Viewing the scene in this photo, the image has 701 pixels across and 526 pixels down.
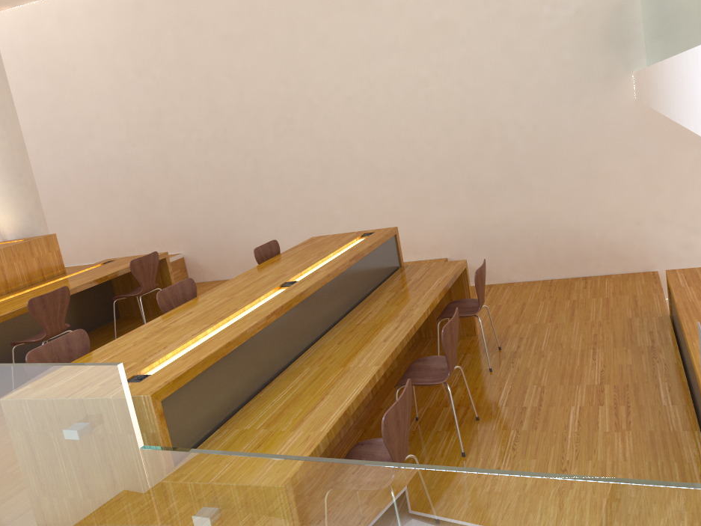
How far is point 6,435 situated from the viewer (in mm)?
2683

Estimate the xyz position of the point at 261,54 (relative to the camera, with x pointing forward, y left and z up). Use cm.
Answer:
(688, 92, 217)

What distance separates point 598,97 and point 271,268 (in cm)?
340

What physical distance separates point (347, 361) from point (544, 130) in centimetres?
369

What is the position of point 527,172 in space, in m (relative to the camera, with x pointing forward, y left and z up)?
(6.23, -1.66, 0.85)

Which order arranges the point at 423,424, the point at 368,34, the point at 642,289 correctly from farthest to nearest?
the point at 368,34 → the point at 642,289 → the point at 423,424

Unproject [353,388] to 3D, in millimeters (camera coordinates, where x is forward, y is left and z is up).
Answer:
(2978, -13, -564)

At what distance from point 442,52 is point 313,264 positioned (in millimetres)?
2939

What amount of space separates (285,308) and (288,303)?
46 millimetres

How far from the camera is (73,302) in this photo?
6.17m

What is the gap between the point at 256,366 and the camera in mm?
3171

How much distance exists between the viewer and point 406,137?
21.5 feet

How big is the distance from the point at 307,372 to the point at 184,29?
514cm

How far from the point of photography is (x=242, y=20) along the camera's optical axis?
686 cm

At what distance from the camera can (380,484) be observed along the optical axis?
1.95m

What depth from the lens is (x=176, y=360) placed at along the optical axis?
281 centimetres

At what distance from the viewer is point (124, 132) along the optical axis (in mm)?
7712

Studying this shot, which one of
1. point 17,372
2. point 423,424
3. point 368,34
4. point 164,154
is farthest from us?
point 164,154

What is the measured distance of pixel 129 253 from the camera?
26.7 feet

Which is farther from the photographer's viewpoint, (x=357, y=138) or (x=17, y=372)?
(x=357, y=138)

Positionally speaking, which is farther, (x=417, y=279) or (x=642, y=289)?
(x=642, y=289)

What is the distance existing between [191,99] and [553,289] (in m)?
4.32
